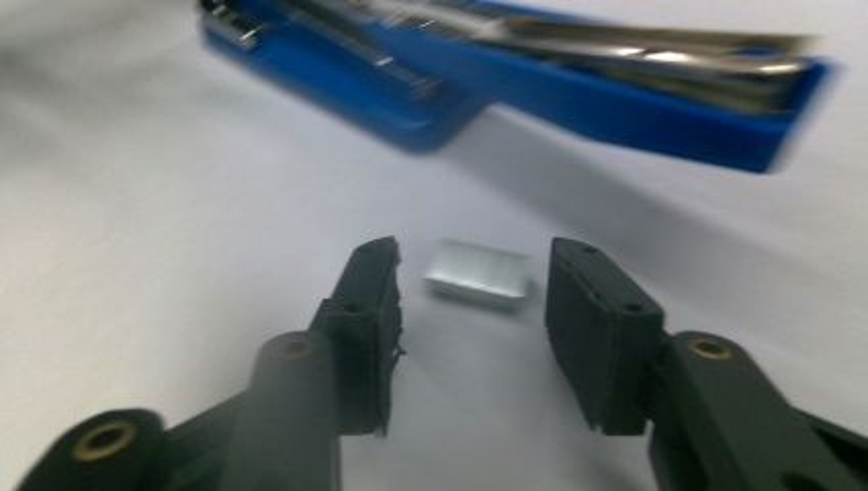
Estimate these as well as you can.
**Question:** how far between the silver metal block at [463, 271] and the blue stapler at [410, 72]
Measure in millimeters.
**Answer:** Straight line: 65 millimetres.

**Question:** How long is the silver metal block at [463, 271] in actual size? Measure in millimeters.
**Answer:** About 26 millimetres.

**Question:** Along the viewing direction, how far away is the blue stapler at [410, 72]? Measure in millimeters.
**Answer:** That's 137 millimetres.

